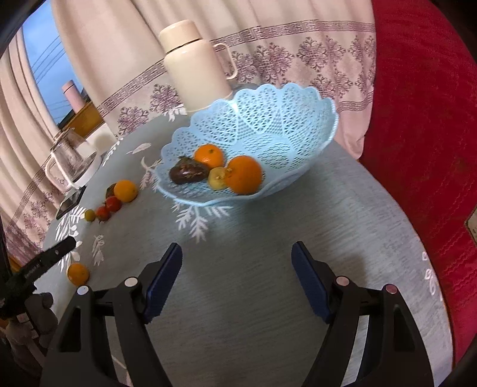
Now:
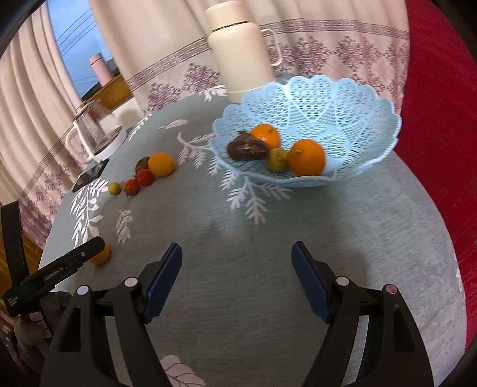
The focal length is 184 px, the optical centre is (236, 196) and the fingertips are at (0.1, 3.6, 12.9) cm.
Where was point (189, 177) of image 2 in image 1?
[148, 201]
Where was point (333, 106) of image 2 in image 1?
[279, 114]
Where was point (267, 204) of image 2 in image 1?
[208, 223]
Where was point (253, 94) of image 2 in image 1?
[202, 114]
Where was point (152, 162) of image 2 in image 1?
[117, 190]
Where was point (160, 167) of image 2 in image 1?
[124, 194]
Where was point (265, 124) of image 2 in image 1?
[208, 144]
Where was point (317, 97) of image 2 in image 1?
[263, 107]
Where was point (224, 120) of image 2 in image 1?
[173, 145]
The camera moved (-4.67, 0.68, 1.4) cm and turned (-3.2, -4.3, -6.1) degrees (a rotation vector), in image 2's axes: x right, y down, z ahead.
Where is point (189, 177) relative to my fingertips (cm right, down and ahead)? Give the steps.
Same point in image 1: (148, 201)
Lens distortion: too large to triangulate
Depth by eye ≈ 24.6 cm
Right of the camera ≈ -6.5 cm
Down from the camera ≈ -2.5 cm
From the fingertips = (right, down, depth) - fingertips = (-6.5, -2.5, 24.6) - (0.1, 3.6, 12.9) = (-6.6, -6.1, 11.7) cm
Between the fingers? no
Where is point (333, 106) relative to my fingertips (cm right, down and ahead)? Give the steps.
Same point in image 1: (279, 114)
Lens distortion: too large to triangulate
Depth by eye ≈ 21.4 cm
Right of the camera ≈ 13.9 cm
Down from the camera ≈ -13.0 cm
From the fingertips = (right, down, depth) - fingertips = (13.9, -13.0, 21.4) - (0.1, 3.6, 12.9) = (13.8, -16.6, 8.5) cm
Between the fingers? no
